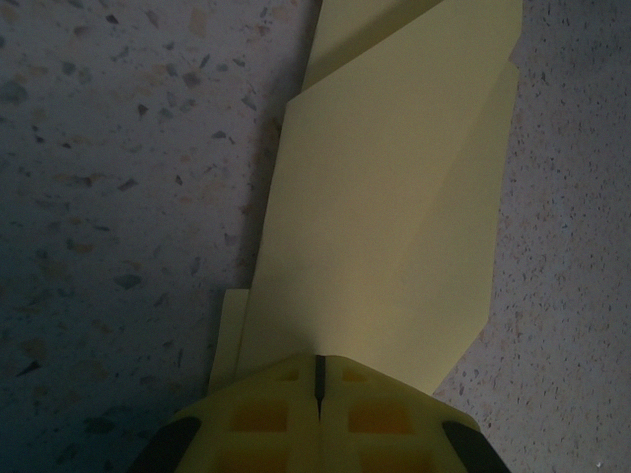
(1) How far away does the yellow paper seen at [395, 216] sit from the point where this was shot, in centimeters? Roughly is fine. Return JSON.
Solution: {"value_cm": 11}
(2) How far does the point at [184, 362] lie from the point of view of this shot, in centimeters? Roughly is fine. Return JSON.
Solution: {"value_cm": 8}
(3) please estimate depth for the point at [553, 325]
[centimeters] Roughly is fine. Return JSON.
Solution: {"value_cm": 18}
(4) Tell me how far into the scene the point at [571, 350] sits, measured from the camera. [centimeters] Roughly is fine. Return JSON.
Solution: {"value_cm": 19}
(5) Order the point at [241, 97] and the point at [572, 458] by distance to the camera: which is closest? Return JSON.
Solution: {"value": "point at [241, 97]"}
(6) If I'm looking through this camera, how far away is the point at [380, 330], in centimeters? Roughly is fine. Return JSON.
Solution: {"value_cm": 11}
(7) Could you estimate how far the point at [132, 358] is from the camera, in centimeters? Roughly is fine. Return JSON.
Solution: {"value_cm": 7}
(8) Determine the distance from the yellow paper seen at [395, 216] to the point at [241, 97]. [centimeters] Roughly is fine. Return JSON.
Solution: {"value_cm": 5}
